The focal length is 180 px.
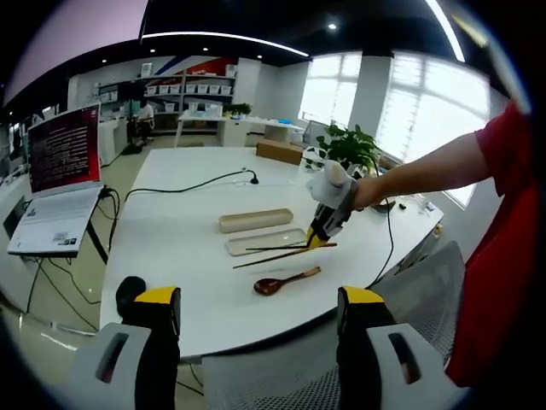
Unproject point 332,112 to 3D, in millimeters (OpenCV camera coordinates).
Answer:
(1491, -2164, 3520)

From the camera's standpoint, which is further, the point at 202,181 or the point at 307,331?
the point at 202,181

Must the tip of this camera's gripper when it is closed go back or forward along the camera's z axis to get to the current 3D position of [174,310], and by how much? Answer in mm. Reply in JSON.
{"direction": "back", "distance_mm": 46}

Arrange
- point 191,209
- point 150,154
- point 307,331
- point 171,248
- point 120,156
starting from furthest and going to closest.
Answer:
1. point 120,156
2. point 150,154
3. point 191,209
4. point 171,248
5. point 307,331

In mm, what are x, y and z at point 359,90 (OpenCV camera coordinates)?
(1820, -2298, 2647)

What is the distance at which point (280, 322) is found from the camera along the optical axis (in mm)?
303

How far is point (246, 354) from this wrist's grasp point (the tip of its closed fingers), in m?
0.24

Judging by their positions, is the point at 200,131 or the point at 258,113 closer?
the point at 200,131

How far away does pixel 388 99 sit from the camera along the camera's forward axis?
216.9 cm

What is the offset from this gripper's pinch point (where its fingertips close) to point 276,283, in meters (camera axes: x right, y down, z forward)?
(0.024, 0.115, 0.247)

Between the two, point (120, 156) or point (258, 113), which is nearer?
point (120, 156)

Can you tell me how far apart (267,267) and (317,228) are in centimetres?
15.4

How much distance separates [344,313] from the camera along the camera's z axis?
0.257ft

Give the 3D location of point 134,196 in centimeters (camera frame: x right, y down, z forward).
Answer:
(-50.1, -4.0, 54.9)

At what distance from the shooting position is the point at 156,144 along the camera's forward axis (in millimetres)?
3806

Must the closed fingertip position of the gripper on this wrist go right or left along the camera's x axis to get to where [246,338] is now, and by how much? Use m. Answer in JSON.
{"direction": "left", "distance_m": 0.035}

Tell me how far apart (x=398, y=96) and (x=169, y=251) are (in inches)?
137.76

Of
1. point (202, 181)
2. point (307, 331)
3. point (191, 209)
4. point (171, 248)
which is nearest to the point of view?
point (307, 331)

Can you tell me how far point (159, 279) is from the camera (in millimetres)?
324

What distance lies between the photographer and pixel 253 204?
0.65 metres

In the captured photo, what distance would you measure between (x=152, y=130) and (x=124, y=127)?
85.3cm

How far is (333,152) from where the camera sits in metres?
1.05

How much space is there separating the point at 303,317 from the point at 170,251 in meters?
0.35

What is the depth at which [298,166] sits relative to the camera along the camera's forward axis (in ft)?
3.64

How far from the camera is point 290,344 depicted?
0.27 m

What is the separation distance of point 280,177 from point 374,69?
133.25 inches

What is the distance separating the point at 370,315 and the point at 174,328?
0.327 ft
